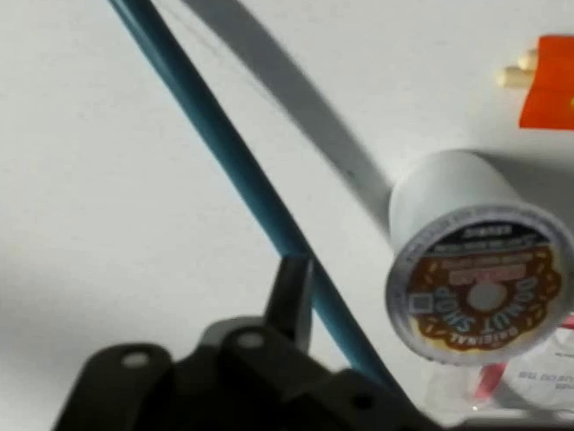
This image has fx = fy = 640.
sensor-to-small white plastic coffee pod seen at column 482, row 265 distance: 14.7 centimeters
depth to pixel column 49, row 17: 16.9 centimeters
pixel column 329, row 96 distance from viewpoint: 17.6 centimeters
